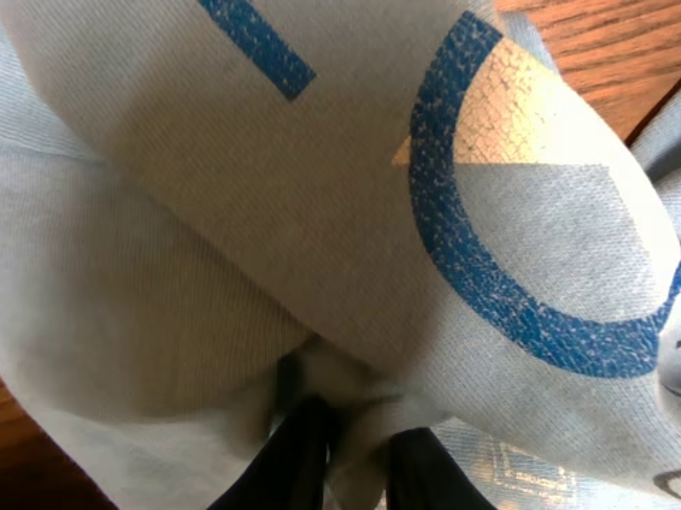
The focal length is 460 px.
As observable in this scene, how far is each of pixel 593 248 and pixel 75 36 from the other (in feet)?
0.298

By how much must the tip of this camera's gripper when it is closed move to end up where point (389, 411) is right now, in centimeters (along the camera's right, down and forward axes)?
(0.6, -0.6, -1.4)

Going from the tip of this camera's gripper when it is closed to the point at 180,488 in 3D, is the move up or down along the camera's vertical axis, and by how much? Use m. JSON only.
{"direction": "down", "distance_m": 0.023}

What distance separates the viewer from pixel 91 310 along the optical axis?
0.328ft

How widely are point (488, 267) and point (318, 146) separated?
3.3 centimetres

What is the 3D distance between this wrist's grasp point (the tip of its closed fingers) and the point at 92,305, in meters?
0.060

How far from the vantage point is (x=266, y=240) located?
0.079 meters

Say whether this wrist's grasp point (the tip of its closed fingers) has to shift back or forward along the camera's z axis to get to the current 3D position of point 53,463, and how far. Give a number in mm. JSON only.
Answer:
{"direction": "forward", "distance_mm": 62}

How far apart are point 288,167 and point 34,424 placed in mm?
139

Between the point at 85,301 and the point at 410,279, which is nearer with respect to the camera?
the point at 410,279

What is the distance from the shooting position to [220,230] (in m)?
0.080

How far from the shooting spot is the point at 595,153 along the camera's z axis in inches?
2.74

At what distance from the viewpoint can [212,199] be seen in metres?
0.079

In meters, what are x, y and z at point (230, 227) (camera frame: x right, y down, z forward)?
(-0.019, -0.005, 0.080)

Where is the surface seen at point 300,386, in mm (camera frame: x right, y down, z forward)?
(-8, 26, 91)

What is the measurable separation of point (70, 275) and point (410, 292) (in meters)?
0.074

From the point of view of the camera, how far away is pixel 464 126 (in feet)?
0.232

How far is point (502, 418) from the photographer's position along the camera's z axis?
74 mm

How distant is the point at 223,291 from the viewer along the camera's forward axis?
89mm

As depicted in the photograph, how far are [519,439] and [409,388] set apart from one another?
2.0 cm

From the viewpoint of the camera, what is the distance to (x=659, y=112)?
0.364 ft

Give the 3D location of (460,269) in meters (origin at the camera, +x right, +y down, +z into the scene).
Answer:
(0.019, 0.002, 0.073)

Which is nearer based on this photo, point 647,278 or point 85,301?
point 647,278

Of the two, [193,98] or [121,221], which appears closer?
[193,98]

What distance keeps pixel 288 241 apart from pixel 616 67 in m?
0.094
